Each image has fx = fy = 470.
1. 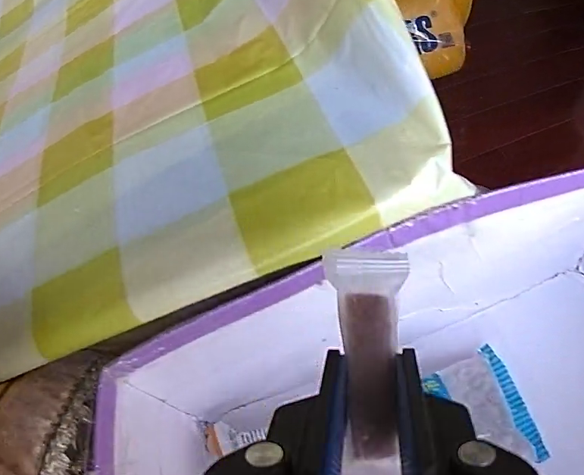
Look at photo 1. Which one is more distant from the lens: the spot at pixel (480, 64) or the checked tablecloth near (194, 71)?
spot at pixel (480, 64)
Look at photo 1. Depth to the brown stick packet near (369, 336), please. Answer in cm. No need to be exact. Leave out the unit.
12
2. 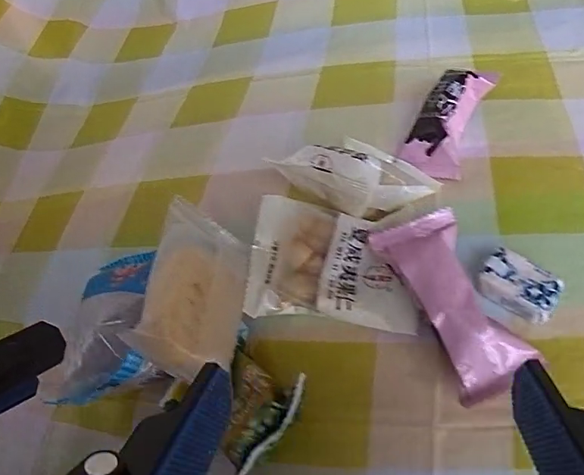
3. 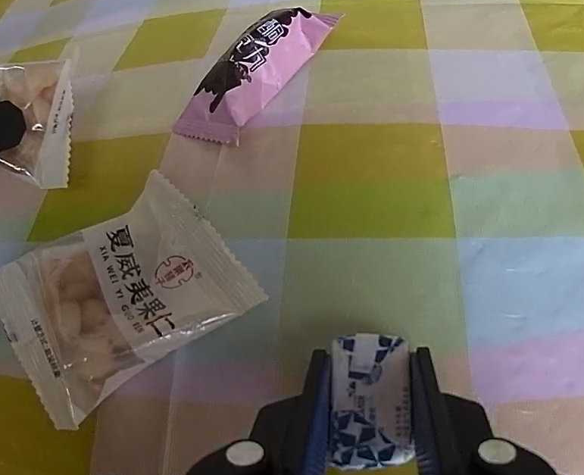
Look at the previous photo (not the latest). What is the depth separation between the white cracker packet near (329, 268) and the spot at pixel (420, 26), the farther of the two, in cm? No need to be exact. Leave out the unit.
13
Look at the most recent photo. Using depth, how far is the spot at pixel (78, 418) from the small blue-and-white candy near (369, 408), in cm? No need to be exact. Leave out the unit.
9
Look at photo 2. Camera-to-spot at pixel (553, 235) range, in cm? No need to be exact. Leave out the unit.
20
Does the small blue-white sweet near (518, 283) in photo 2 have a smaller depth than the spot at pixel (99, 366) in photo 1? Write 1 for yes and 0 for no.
1
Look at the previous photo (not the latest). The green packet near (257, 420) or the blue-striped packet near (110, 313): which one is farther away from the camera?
blue-striped packet
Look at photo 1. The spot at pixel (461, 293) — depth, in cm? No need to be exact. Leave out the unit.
27
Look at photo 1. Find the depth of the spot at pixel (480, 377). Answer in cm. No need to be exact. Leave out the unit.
24
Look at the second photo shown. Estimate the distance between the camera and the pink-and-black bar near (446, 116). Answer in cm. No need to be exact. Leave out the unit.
24
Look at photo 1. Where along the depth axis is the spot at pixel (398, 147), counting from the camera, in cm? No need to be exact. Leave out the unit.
20
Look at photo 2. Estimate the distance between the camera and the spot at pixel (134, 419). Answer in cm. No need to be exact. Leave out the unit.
21
